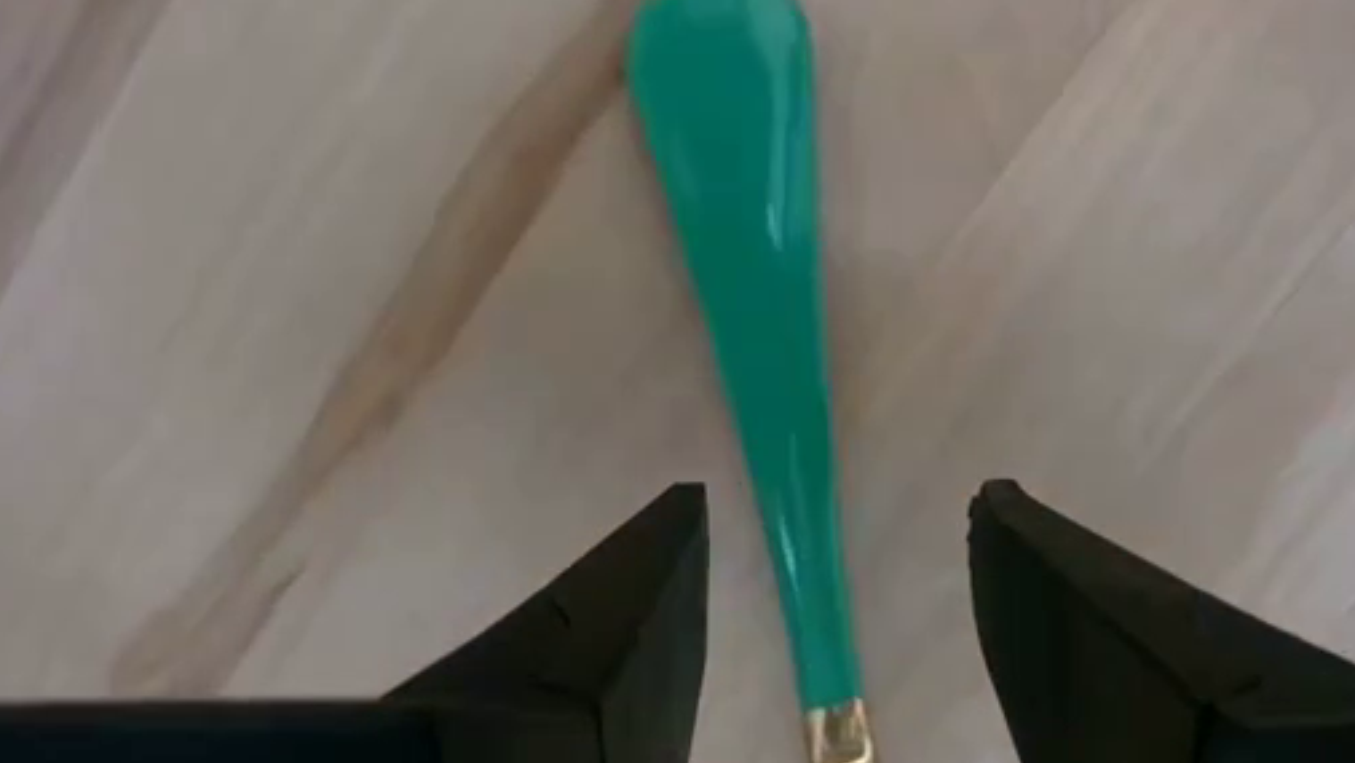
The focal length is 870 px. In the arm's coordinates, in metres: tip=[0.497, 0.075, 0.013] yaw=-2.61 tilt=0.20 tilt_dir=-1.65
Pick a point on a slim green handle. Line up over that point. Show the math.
Slim green handle: at (721, 44)
Going straight down, the gripper lands at: (814, 491)
Gap right in the picture ≈ -0.013 m
Gap up in the picture ≈ 0.057 m
Picture right, in the arm's axes = (cos(yaw), sin(yaw)) = (cos(-2.61), sin(-2.61)) = (-0.862, -0.507)
Picture up, in the arm's axes = (-sin(yaw), cos(yaw)) = (0.507, -0.862)
Move = gap right * picture right + gap up * picture up = -0.013 * (-0.862, -0.507) + 0.057 * (0.507, -0.862) = (0.040, -0.043) m
Target = tip + move = (0.497, 0.075) + (0.040, -0.043) = (0.537, 0.032) m
Length of the move = sqrt(0.040^2 + (-0.043)^2) = 0.059 m
Already lined up (within 0.02 m)? 0.059 >= 0.02, so no
